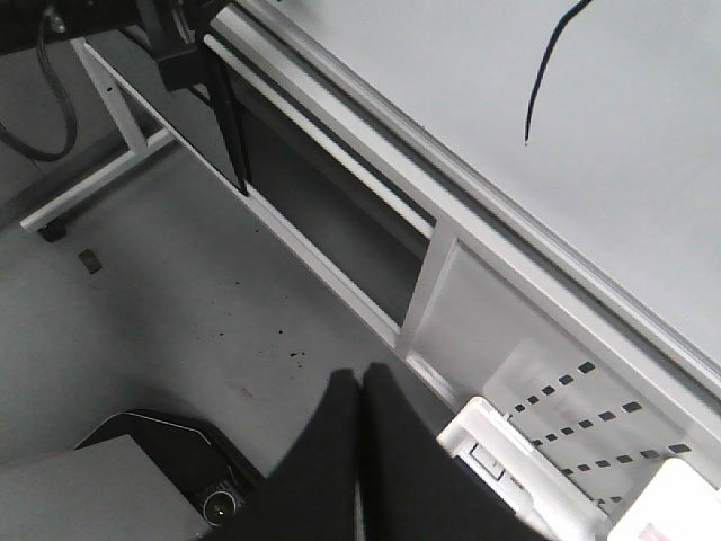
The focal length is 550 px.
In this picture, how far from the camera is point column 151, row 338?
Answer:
About 1.108 meters.
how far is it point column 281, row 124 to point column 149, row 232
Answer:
About 0.780 meters.
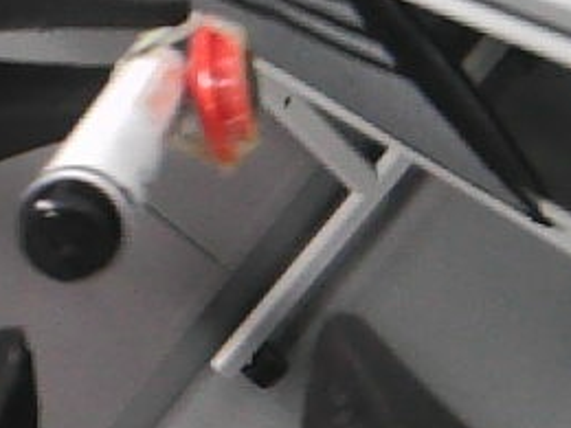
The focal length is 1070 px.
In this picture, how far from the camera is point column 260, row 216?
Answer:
About 1.249 meters.
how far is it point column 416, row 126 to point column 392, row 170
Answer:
About 0.570 meters.
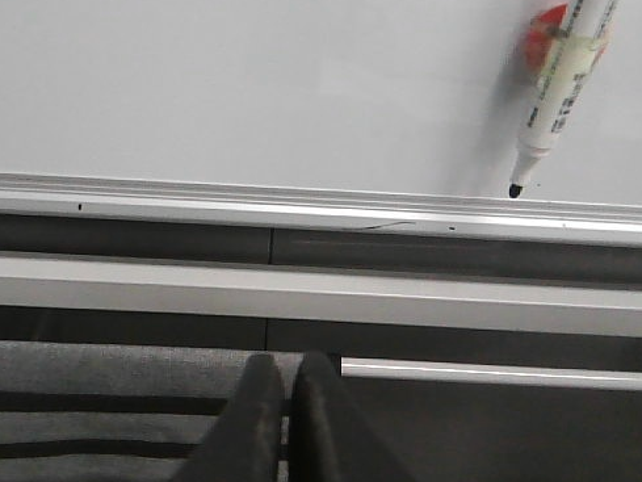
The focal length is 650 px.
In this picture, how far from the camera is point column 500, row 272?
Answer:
About 0.331 meters.
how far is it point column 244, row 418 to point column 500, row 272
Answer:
About 0.263 meters.
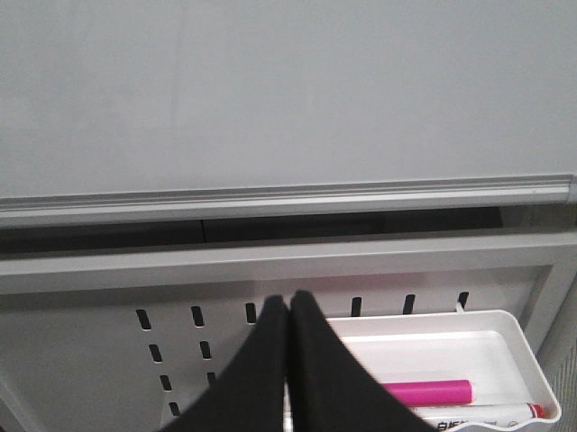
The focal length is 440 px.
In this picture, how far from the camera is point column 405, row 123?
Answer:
About 0.233 meters.
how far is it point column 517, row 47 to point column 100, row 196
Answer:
About 0.230 meters.
